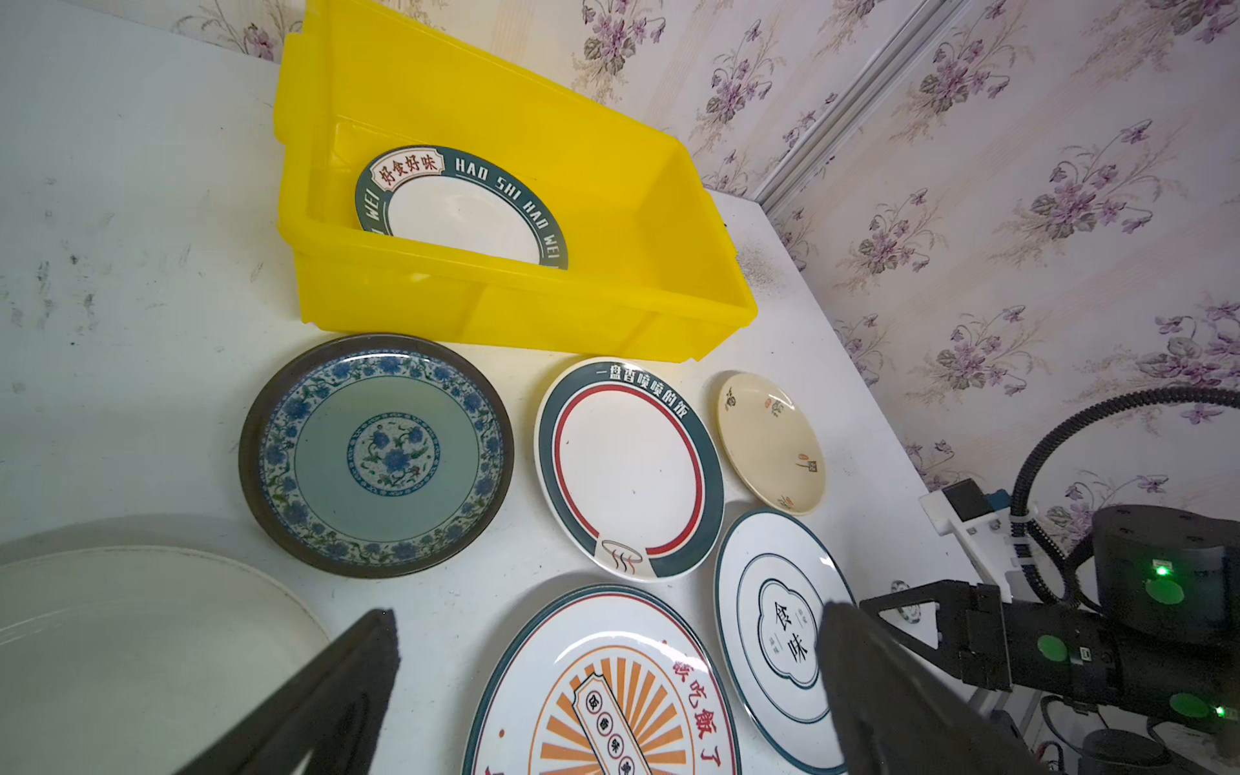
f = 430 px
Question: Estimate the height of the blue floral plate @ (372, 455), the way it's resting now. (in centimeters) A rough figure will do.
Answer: The blue floral plate @ (372, 455) rises 2 centimetres from the table.

